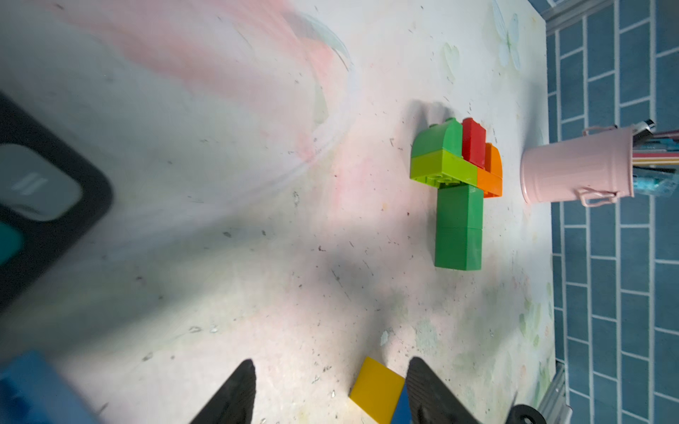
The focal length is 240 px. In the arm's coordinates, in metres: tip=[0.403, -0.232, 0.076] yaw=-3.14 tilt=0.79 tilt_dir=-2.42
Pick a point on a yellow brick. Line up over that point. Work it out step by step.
Yellow brick: at (378, 386)
Going straight down, the gripper lands at: (270, 317)
Offset right in the image ≈ 0.072 m
Offset up in the image ≈ -0.054 m
Image right, in the arm's axes = (cos(yaw), sin(yaw)) = (cos(-3.14), sin(-3.14)) = (-1.000, -0.002)
Image up, in the arm's axes = (-sin(yaw), cos(yaw)) = (0.002, -1.000)
Move = offset right * image right + offset up * image up = 0.072 * (-1.000, -0.002) + (-0.054) * (0.002, -1.000) = (-0.072, 0.054) m
Target = tip + move = (0.403, -0.232) + (-0.072, 0.054) = (0.331, -0.178) m
Length of the move = sqrt((-0.072)^2 + 0.054^2) = 0.090 m
Lined up to begin with (within 0.02 m)? 0.090 >= 0.02, so no
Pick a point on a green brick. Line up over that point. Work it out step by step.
Green brick: at (460, 200)
Going straight down, the gripper lands at: (270, 317)
Offset right in the image ≈ 0.182 m
Offset up in the image ≈ 0.077 m
Image right, in the arm's axes = (cos(yaw), sin(yaw)) = (cos(-3.14), sin(-3.14)) = (-1.000, -0.002)
Image up, in the arm's axes = (-sin(yaw), cos(yaw)) = (0.002, -1.000)
Move = offset right * image right + offset up * image up = 0.182 * (-1.000, -0.002) + 0.077 * (0.002, -1.000) = (-0.182, -0.077) m
Target = tip + move = (0.403, -0.232) + (-0.182, -0.077) = (0.221, -0.309) m
Length of the move = sqrt((-0.182)^2 + (-0.077)^2) = 0.198 m
Lined up to begin with (within 0.02 m)? 0.198 >= 0.02, so no
